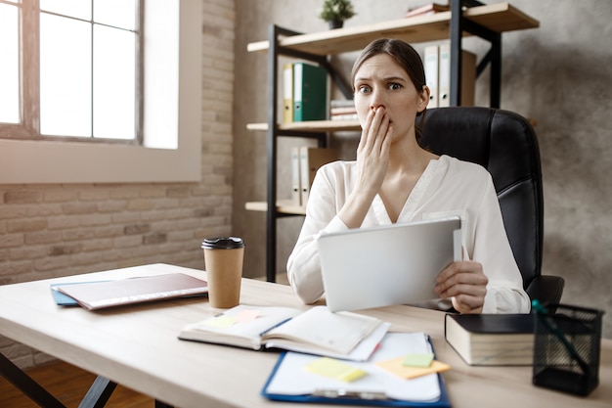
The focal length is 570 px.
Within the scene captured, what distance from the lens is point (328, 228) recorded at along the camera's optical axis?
1.31 meters

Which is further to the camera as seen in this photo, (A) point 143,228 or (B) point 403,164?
(A) point 143,228

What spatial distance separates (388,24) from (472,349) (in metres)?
1.92

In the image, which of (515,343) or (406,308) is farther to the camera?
(406,308)

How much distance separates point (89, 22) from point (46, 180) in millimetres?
937

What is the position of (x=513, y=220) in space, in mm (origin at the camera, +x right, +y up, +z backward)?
(575, -46, -1573)

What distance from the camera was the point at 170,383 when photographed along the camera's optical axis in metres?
0.76

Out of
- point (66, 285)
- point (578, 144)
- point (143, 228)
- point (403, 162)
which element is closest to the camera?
point (66, 285)

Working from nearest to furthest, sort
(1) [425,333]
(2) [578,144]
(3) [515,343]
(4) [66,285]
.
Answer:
(3) [515,343]
(1) [425,333]
(4) [66,285]
(2) [578,144]

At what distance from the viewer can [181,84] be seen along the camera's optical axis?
319 cm

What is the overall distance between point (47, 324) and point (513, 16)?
1.98 m

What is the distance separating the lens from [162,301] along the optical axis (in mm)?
1209

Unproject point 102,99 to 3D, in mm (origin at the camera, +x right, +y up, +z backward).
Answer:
(-1105, 567, -3082)

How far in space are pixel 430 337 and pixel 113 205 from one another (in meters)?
2.32

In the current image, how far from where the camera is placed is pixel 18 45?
2.66 metres

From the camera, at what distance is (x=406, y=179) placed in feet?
4.99

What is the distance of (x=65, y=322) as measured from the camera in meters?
1.04

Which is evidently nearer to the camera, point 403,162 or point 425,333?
point 425,333

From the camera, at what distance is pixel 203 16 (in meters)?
3.38

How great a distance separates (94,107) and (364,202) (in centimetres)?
221

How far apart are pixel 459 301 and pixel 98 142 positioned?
2489mm

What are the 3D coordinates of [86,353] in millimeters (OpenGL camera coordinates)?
(-345, -235, -894)

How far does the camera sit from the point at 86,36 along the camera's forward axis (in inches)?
117
